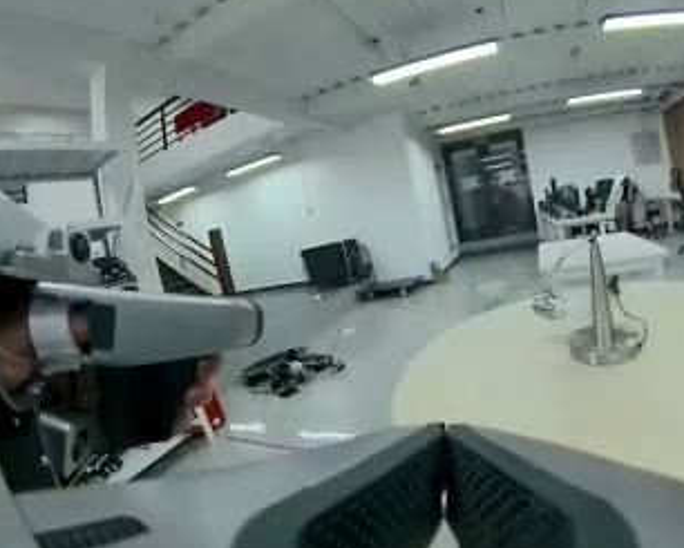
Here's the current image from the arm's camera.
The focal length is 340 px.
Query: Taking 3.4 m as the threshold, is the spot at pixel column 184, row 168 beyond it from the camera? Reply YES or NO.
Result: YES
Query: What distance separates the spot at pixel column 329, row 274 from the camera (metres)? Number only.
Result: 5.60
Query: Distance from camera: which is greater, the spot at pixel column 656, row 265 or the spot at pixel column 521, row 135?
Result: spot at pixel column 521, row 135
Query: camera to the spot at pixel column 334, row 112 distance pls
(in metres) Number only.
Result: 4.78
